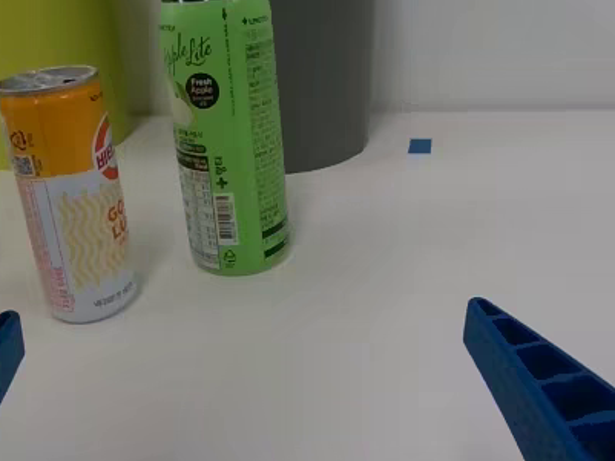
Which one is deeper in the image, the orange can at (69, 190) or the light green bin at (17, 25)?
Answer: light green bin
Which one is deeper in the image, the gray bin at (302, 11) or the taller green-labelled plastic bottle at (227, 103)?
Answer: gray bin
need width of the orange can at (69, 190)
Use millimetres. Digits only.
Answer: 51
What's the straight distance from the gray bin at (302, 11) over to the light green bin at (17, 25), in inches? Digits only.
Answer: 9.9
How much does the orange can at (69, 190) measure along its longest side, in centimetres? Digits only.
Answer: 13.8
